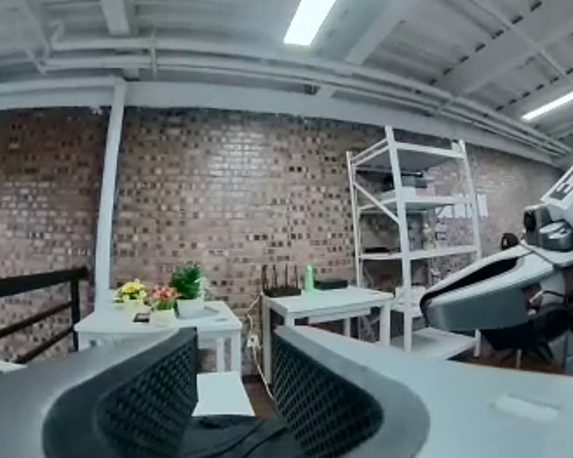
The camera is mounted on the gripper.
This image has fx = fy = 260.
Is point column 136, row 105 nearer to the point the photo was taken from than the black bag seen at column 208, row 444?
no
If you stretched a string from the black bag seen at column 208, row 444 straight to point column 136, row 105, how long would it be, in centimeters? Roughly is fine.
236 cm
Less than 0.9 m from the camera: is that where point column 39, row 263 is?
no
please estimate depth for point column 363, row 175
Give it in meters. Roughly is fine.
2.56 m
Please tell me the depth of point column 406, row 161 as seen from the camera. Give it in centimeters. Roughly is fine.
227 cm
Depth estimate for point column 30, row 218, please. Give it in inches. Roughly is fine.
58 in
